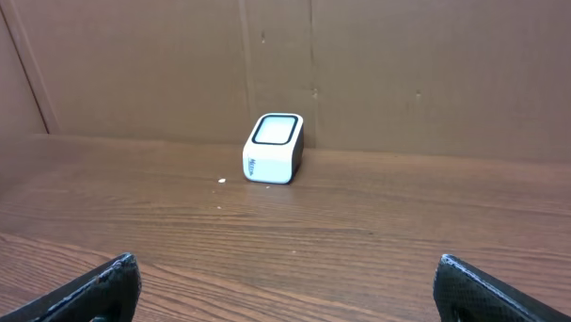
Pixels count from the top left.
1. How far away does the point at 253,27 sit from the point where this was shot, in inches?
around 24.0 inches
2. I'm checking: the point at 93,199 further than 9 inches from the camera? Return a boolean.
true
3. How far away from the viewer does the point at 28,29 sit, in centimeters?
around 79.7 centimeters
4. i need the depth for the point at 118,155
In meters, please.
around 0.713 meters
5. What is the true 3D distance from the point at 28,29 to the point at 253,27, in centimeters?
around 64.8 centimeters
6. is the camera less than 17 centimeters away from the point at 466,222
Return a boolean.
false
